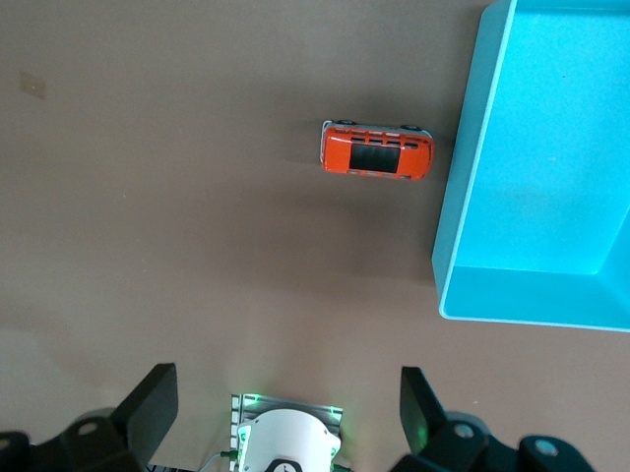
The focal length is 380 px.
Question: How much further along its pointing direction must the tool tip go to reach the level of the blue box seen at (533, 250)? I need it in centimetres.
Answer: around 32.1cm

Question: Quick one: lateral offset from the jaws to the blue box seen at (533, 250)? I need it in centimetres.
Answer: 29.0cm right

